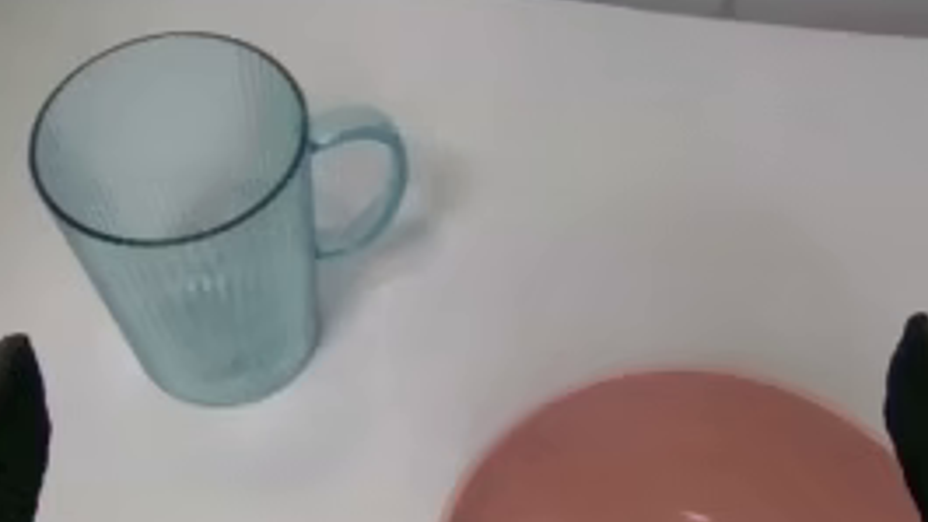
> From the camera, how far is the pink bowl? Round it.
36 cm
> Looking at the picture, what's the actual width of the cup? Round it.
10 cm
